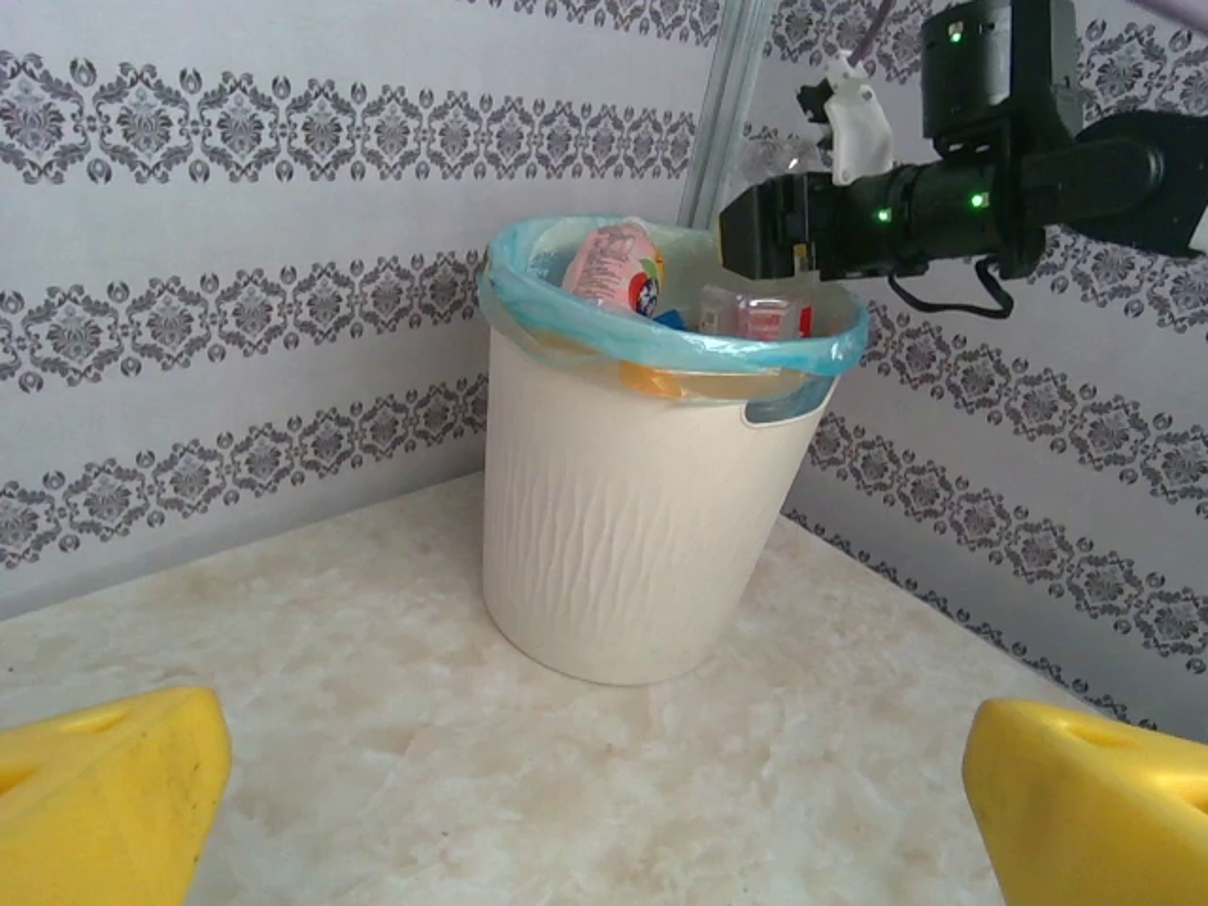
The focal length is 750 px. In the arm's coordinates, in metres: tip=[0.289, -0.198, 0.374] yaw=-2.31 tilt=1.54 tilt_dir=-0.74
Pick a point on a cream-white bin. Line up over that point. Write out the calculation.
Cream-white bin: at (635, 504)
Going straight down, the gripper lands: below the image
Offset right in the image ≈ 0.053 m
Offset up in the image ≈ 0.342 m
Image right, in the arm's axes = (cos(yaw), sin(yaw)) = (cos(-2.31), sin(-2.31)) = (-0.674, -0.739)
Image up, in the arm's axes = (-sin(yaw), cos(yaw)) = (0.739, -0.674)
Move = offset right × image right + offset up × image up = 0.053 × (-0.674, -0.739) + 0.342 × (0.739, -0.674) = (0.217, -0.270) m
Goal = tip + move = (0.289, -0.198) + (0.217, -0.270) = (0.506, -0.468) m
Length of the move = √(0.217² + (-0.270)²) = 0.346 m
Lined up to begin with (within 0.02 m)? 0.346 ≥ 0.02, so no
